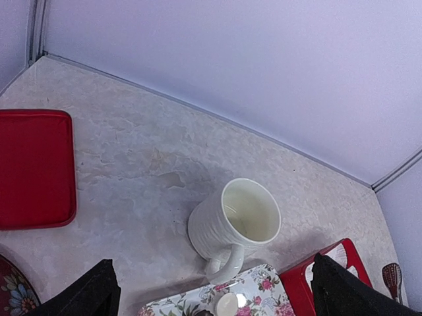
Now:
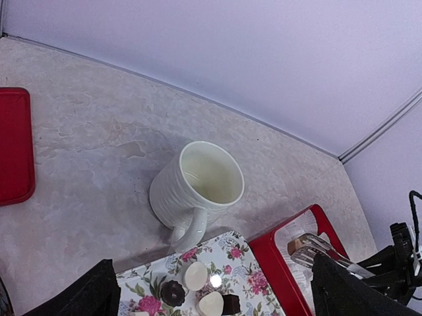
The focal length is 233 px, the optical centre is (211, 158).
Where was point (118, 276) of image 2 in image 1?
[153, 303]
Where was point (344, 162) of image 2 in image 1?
[376, 191]
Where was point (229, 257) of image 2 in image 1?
[259, 288]
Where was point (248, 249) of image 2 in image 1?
[278, 282]
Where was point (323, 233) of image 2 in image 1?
[352, 266]
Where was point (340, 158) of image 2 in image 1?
[373, 187]
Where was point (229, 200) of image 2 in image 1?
[266, 238]
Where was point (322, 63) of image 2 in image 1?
[359, 94]
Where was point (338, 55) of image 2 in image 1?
[375, 85]
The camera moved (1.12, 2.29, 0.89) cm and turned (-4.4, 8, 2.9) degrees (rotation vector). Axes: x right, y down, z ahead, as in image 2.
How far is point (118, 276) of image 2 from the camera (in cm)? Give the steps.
Match in image 1: (153, 303)
Lens distortion: too large to triangulate
Estimated depth ≈ 20.6 cm
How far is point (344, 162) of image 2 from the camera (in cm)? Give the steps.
Match in image 1: (376, 191)
Lens distortion: too large to triangulate
Estimated depth ≈ 87.2 cm
